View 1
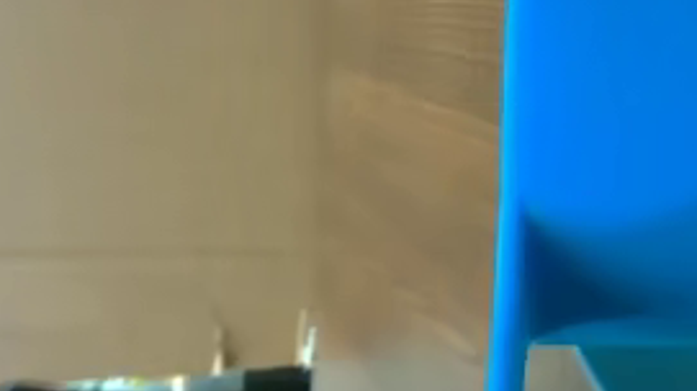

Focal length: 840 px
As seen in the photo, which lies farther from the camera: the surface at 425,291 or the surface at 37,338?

The surface at 37,338

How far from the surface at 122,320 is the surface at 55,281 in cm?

8.4 cm

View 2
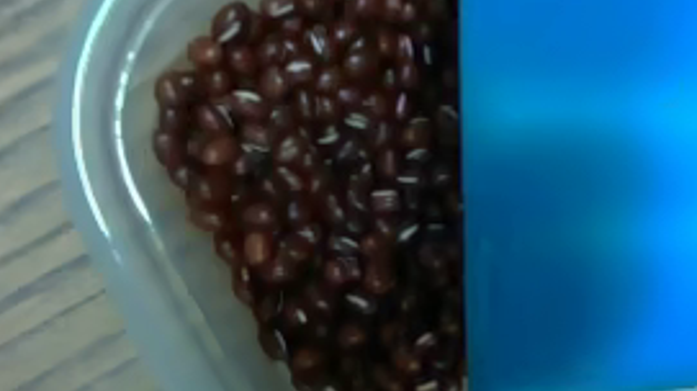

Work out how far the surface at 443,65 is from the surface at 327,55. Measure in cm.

2.2 cm

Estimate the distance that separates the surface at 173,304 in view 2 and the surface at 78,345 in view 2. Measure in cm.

8.0 cm

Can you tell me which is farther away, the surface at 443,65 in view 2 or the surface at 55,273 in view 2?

The surface at 55,273 in view 2

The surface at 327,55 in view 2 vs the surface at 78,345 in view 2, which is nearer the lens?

The surface at 327,55 in view 2

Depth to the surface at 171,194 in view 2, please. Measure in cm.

15.2 cm

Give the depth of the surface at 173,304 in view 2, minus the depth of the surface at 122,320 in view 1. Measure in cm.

-88.0 cm

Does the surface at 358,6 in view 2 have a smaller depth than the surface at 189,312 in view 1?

Yes

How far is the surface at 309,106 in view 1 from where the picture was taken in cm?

101.5 cm

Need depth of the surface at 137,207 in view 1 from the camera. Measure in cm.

98.9 cm

